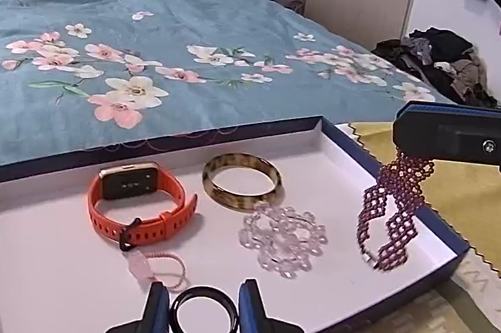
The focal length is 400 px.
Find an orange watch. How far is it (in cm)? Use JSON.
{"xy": [141, 179], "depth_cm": 28.1}
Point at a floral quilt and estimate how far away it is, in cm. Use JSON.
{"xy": [86, 43], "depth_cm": 75.5}
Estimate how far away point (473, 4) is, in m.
1.351
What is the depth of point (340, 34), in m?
2.258
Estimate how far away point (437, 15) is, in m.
1.566
